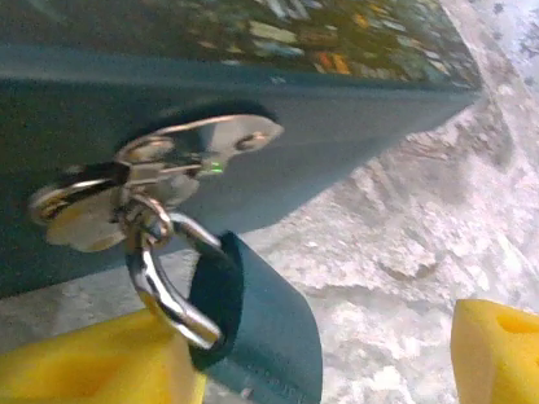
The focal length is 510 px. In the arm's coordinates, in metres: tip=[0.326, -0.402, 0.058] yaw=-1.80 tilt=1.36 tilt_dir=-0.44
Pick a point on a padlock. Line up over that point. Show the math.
Padlock: at (258, 330)
Going straight down, the gripper lands at: (205, 388)
Gap right in the picture ≈ -0.020 m (as if seen from straight overhead; perspective puts the point's pixel right of the landing spot)
Gap up in the picture ≈ -0.009 m (as if seen from straight overhead; perspective puts the point's pixel above the landing spot)
Picture right, in the arm's axes = (cos(yaw), sin(yaw)) = (cos(-1.80), sin(-1.80)) = (-0.227, -0.974)
Picture up, in the arm's axes = (-sin(yaw), cos(yaw)) = (0.974, -0.227)
Move = gap right · picture right + gap up · picture up = -0.020 · (-0.227, -0.974) + (-0.009) · (0.974, -0.227) = (-0.004, 0.022) m
New position = tip + move = (0.326, -0.402) + (-0.004, 0.022) = (0.322, -0.380) m
Length of the move = √((-0.004)² + 0.022²) = 0.022 m
Lined up before the move (within 0.02 m)? 0.022 ≥ 0.02, so no
